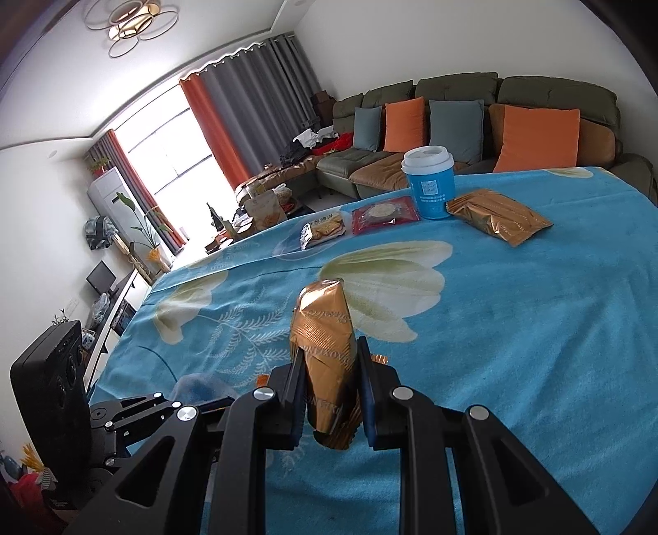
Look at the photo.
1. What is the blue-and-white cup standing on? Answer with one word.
Tablecloth
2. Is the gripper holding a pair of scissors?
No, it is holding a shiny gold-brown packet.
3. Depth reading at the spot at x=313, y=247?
Approx. 30.9 cm
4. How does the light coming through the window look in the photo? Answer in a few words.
Very bright and overexposed
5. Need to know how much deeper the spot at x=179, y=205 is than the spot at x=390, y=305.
Approx. 309.2 cm
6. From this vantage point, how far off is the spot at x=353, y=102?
Approx. 213.3 cm
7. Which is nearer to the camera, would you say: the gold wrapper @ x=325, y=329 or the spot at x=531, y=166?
The gold wrapper @ x=325, y=329
